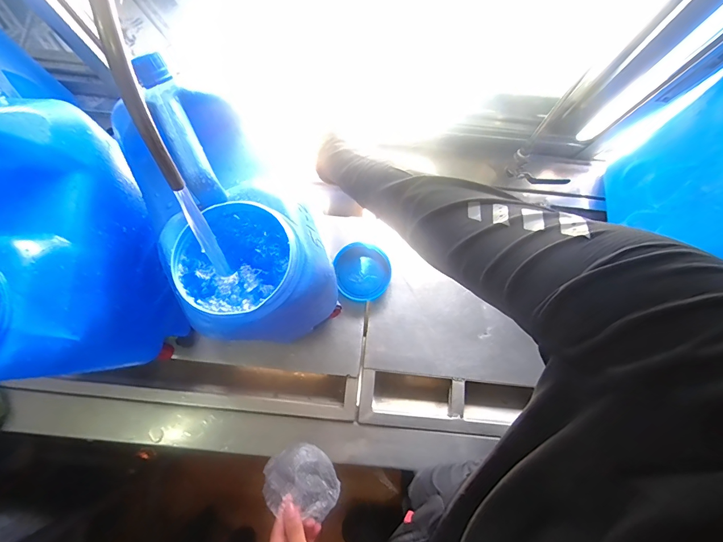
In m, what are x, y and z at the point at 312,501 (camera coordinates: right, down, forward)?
(-0.069, 0.326, 0.510)

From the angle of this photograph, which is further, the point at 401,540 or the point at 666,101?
the point at 666,101

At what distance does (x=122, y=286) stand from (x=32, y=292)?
119 mm

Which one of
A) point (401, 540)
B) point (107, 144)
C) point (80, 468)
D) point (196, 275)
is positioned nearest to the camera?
point (196, 275)

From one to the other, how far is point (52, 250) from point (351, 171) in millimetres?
357

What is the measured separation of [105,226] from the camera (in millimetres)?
456

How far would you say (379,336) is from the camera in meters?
0.752

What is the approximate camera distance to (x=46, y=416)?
2.293ft

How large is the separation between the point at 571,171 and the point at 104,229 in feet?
3.101

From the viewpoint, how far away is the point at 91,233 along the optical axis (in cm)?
43.6

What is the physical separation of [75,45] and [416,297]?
833mm

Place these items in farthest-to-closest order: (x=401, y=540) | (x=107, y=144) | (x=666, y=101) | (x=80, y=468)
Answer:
(x=80, y=468) → (x=666, y=101) → (x=401, y=540) → (x=107, y=144)

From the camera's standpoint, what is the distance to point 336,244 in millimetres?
850

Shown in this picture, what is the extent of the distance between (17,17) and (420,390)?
132.8cm

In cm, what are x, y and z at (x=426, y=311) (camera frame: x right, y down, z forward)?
(13.8, 8.5, 76.7)

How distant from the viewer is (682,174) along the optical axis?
1.996 feet

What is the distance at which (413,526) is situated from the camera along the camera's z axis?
1.722 feet

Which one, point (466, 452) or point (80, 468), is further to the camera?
point (80, 468)

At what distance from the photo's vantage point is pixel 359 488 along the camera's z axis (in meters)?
1.341

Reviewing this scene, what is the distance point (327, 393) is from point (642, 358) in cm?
66.6

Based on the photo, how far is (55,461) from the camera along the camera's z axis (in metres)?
1.099

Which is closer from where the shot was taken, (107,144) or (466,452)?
(107,144)

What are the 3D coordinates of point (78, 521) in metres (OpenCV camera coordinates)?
(-0.639, 0.565, 0.814)
